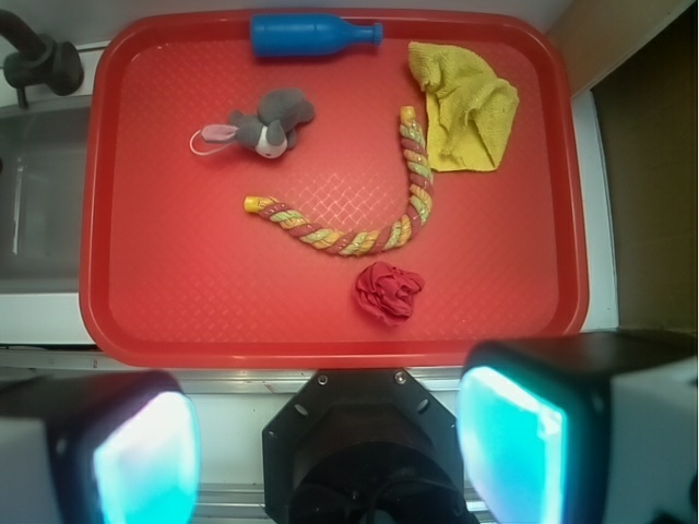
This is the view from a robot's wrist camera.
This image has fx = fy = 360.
Input: Find the true width of the red tray. (in inches) Answer in JSON.
Output: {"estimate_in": 10.1}
Input: What is the longest dimension of the red tray? (in inches) Answer in JSON.
Output: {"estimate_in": 16.1}
Input: How much distance lies between the gray animal at pixel (263, 124) and the red tray at pixel (165, 296), point to point? (in inches) Answer in JSON.
Output: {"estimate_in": 6.2}
Input: Please tell me the depth of the red tray as seen from the camera. (in inches) Answer in JSON.
Output: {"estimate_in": 11.3}
Input: How far is the gray animal from where the picture was taken? (in inches) Answer in JSON.
Output: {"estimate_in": 10.8}
